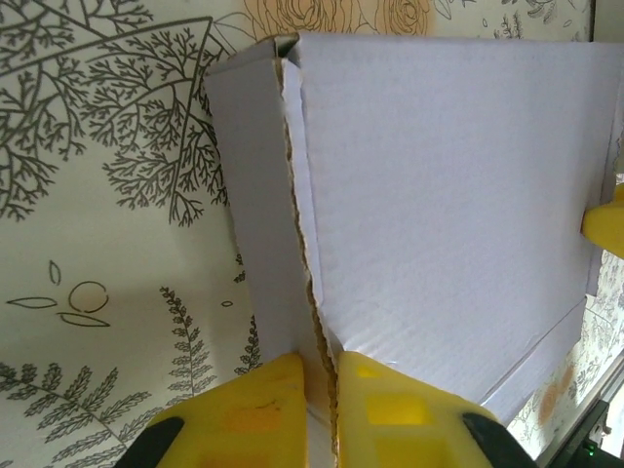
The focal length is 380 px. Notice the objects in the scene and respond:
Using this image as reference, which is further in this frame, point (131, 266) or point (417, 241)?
point (417, 241)

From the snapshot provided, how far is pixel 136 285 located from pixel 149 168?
27 millimetres

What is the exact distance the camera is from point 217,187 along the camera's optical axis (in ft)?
0.313

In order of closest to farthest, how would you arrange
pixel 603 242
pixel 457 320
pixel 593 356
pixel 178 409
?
1. pixel 178 409
2. pixel 457 320
3. pixel 603 242
4. pixel 593 356

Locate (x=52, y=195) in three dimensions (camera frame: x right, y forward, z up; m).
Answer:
(-0.052, 0.074, 0.008)

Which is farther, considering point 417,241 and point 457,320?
point 457,320

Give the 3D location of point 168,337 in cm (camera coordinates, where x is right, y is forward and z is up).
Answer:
(-3.7, 9.5, -2.6)

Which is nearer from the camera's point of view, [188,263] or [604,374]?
[188,263]

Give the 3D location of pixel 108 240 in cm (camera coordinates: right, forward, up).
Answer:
(-4.5, 8.2, -0.1)

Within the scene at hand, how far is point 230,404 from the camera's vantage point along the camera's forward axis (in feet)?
0.232

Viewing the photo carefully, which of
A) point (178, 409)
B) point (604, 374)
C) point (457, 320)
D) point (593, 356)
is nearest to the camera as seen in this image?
point (178, 409)

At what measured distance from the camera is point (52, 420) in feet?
0.267

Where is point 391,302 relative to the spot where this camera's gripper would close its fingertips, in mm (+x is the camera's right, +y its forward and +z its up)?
(19, 11, 16)

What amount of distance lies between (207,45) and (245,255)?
0.051 metres

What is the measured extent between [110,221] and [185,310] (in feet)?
0.094

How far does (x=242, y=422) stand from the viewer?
0.211 feet

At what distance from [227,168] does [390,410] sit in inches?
2.47

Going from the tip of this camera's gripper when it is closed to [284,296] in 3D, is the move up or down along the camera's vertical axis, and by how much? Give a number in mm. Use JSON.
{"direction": "up", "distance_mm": 19}

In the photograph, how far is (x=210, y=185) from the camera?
0.094 metres

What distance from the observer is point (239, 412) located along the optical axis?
69mm

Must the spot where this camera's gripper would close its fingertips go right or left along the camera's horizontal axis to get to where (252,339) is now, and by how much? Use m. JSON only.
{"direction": "left", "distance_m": 0.020}

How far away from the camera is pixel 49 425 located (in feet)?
0.266

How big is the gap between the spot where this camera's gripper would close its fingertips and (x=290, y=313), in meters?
0.017

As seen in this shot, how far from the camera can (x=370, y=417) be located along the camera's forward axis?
6.5cm

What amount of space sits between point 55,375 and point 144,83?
0.065 metres

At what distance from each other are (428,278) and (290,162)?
0.063 m

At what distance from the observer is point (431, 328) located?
0.122m
